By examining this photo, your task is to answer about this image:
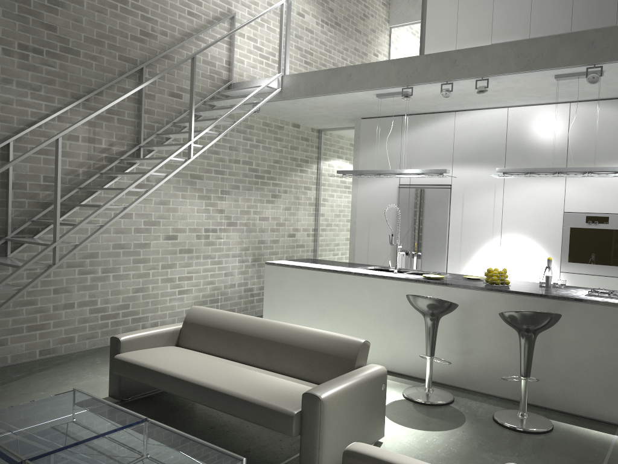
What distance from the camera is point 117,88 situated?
5.92m

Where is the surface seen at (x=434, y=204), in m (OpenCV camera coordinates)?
(1.67, -0.37, 7.12)

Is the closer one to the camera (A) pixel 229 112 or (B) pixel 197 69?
(A) pixel 229 112

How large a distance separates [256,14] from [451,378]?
5595mm

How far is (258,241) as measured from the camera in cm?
796

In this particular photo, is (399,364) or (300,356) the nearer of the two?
(300,356)

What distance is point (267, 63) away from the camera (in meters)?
7.89

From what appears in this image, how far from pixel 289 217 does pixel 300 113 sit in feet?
5.58

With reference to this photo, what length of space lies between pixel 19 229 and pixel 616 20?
826cm

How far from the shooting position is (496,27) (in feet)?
28.7

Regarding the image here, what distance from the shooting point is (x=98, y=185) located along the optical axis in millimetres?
5802

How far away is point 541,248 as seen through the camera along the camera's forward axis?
6.37 metres

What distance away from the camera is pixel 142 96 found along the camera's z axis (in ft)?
20.0

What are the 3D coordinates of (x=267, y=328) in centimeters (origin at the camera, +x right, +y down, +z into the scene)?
(-33, 76, 422)

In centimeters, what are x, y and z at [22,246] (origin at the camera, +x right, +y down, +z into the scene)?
(-274, 14, 511)

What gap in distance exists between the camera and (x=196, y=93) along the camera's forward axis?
6837 mm

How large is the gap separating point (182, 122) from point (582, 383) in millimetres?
4968

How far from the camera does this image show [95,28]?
223 inches

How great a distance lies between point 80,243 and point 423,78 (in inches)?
148

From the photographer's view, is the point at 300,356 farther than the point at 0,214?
No

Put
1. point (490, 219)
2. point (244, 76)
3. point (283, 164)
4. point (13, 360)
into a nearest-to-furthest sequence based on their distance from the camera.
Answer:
point (13, 360)
point (490, 219)
point (244, 76)
point (283, 164)

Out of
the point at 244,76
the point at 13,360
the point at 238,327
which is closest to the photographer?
the point at 238,327

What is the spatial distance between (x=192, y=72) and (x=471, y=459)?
4430 mm
